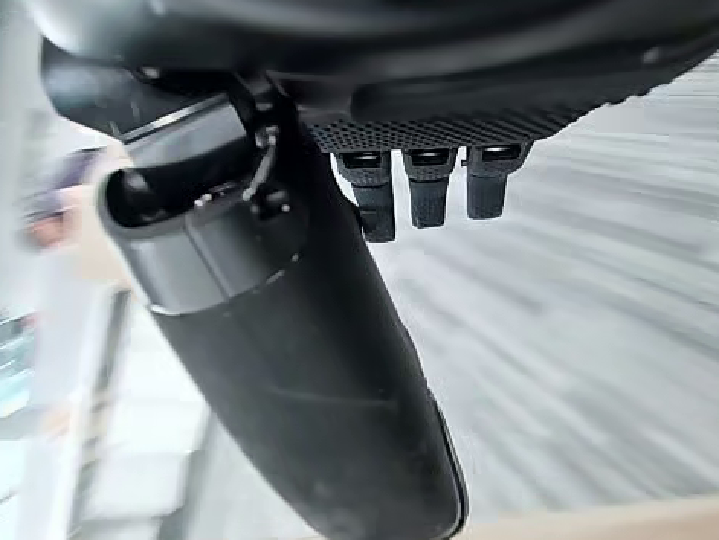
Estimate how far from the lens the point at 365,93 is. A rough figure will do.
5 cm

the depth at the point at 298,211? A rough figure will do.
6 cm

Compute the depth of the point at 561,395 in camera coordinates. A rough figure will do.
77 cm

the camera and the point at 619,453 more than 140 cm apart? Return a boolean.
False

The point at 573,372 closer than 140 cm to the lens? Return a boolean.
True

